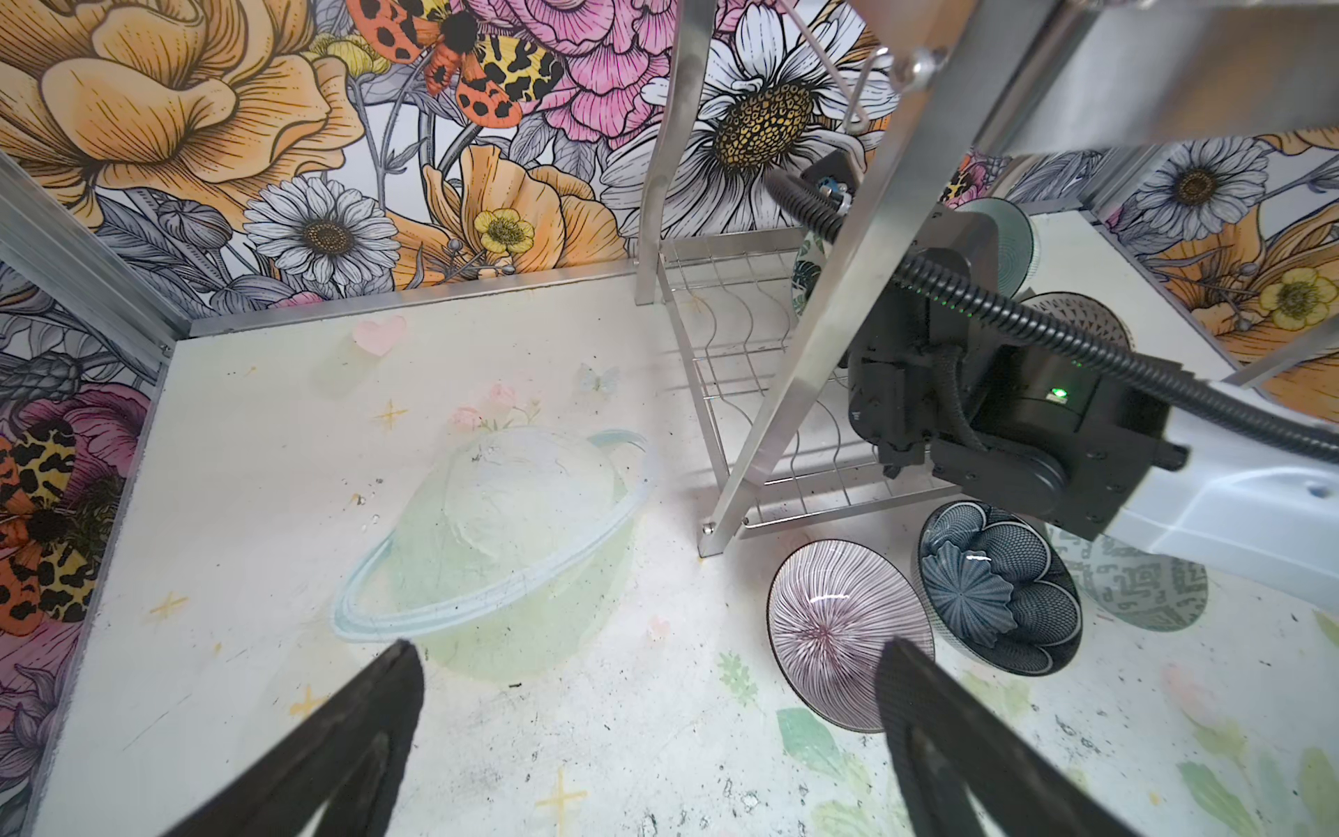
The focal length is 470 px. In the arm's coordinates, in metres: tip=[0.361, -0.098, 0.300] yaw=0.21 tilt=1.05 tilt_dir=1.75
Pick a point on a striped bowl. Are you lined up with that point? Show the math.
Striped bowl: at (844, 626)
Going straight down, the gripper lands at: (629, 716)
Gap right in the picture ≈ 0.162 m
Gap up in the picture ≈ 0.051 m
Picture right, in the arm's axes = (cos(yaw), sin(yaw)) = (cos(0.21), sin(0.21)) = (0.978, 0.208)
Picture up, in the arm's axes = (-sin(yaw), cos(yaw)) = (-0.208, 0.978)
Move = gap right · picture right + gap up · picture up = 0.162 · (0.978, 0.208) + 0.051 · (-0.208, 0.978) = (0.148, 0.084) m
New position = tip + move = (0.361, -0.098) + (0.148, 0.084) = (0.509, -0.014) m
Length of the move = √(0.148² + 0.084²) = 0.170 m
Lined up (within 0.02 m)? 0.170 ≥ 0.02, so no
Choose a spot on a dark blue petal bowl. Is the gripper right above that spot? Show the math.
Dark blue petal bowl: at (996, 586)
Going straight down, the gripper lands at: (629, 716)
Gap right in the picture ≈ 0.290 m
Gap up in the picture ≈ 0.077 m
Picture right, in the arm's axes = (cos(yaw), sin(yaw)) = (cos(0.21), sin(0.21)) = (0.978, 0.208)
Picture up, in the arm's axes = (-sin(yaw), cos(yaw)) = (-0.208, 0.978)
Move = gap right · picture right + gap up · picture up = 0.290 · (0.978, 0.208) + 0.077 · (-0.208, 0.978) = (0.268, 0.136) m
New position = tip + move = (0.361, -0.098) + (0.268, 0.136) = (0.629, 0.038) m
Length of the move = √(0.268² + 0.136²) = 0.301 m
Lined up (within 0.02 m)? 0.301 ≥ 0.02, so no
